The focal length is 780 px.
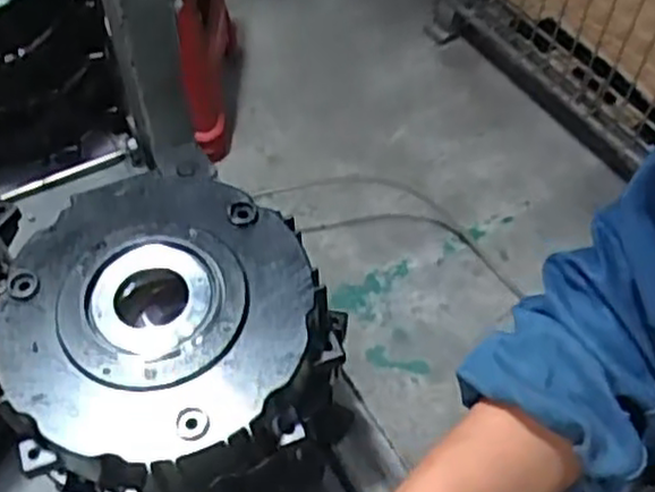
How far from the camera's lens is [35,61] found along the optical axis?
1.977 ft

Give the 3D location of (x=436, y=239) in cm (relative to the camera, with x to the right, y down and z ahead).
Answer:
(22.1, -1.3, 160.7)

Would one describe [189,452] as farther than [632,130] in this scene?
No

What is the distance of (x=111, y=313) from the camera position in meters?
0.405

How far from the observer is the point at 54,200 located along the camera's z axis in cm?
63.0

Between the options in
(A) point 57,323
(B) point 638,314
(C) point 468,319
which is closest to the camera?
(B) point 638,314

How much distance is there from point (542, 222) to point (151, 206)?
1.307 m

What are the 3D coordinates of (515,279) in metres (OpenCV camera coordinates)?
(0.366, 0.065, 1.555)

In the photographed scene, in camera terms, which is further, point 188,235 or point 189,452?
point 188,235

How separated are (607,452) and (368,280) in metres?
1.194

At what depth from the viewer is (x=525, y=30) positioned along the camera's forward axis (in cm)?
174.2

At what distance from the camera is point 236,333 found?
15.87 inches

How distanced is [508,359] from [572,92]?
1.412 meters

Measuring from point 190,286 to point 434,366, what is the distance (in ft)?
3.360

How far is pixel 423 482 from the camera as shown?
36.0 cm

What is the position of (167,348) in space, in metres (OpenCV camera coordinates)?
(-0.083, 0.052, 0.399)

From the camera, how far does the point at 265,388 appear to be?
38.7 centimetres

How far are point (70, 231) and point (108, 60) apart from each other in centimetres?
25.9

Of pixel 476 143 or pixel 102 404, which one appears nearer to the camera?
pixel 102 404

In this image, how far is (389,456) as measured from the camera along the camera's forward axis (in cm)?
52.4

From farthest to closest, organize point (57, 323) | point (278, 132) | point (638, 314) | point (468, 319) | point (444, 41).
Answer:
point (444, 41)
point (278, 132)
point (468, 319)
point (57, 323)
point (638, 314)

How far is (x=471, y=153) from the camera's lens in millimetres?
1770

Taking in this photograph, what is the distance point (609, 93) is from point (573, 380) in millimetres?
1401
